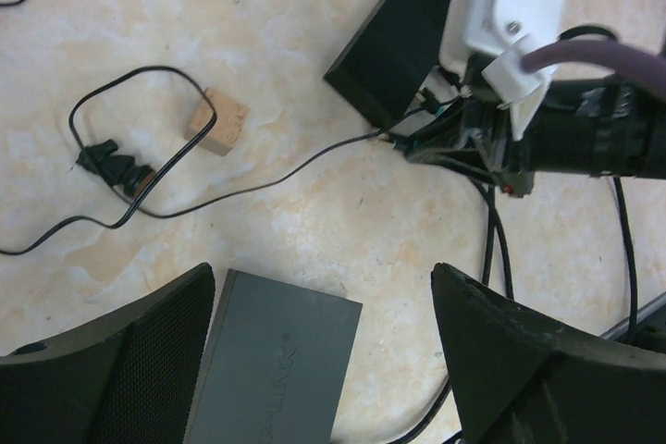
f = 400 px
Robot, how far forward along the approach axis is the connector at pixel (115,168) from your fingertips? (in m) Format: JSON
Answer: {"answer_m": 0.099}
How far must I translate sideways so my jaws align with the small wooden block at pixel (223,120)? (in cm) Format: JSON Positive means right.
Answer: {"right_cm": -6.4}
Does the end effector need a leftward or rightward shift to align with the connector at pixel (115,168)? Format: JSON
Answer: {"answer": "left"}
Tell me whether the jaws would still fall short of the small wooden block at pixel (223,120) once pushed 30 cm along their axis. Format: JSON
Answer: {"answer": false}
